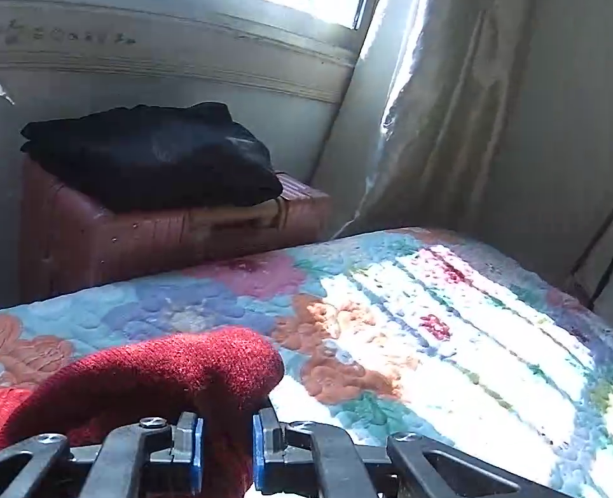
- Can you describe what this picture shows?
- A gripper is at a piece of red fabric on a bed with a colorful floral quilt, with a reddish case topped by folded black cloth behind it and sunlight coming in from a window.
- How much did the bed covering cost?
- Can't tell from the photo
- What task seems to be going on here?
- Picking up or handling a garment
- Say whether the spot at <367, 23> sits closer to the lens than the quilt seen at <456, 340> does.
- no
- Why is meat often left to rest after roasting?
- Resting helps the meat keep its juices when it is sliced.
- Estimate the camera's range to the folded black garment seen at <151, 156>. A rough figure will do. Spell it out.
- fifty-one centimetres
